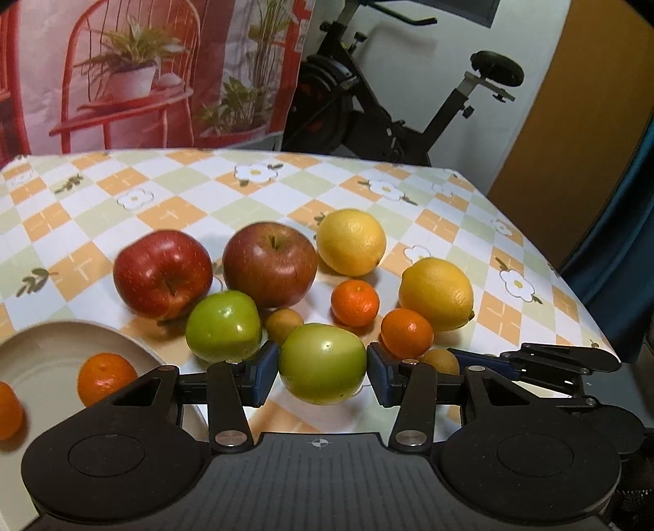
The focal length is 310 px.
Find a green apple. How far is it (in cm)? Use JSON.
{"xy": [322, 364], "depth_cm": 13.9}
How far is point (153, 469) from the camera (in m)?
0.04
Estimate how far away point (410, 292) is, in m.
0.23
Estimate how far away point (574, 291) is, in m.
0.67
